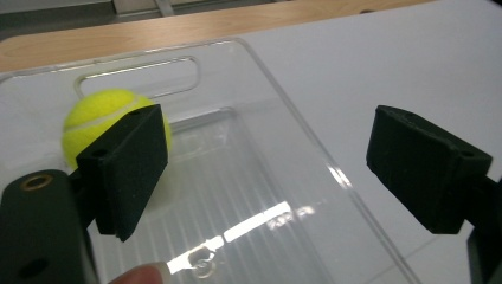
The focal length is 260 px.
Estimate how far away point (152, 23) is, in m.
0.36
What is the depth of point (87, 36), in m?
0.33
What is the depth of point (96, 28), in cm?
33.9
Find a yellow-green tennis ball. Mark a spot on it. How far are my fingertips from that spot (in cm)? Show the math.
Where the fingertips would meet: pixel (262, 130), depth ≈ 10.8 cm
Yellow-green tennis ball: pixel (105, 105), depth ≈ 14.8 cm
Forward = object depth - fingertip depth = 14.8 - 10.8 = 4.0 cm
Right of the fingertips ≈ -8.9 cm
Down from the fingertips ≈ -1.6 cm
Distance = √(forward² + right² + down²) = √(4.0² + (-8.9)² + (-1.6)²) = 9.9 cm
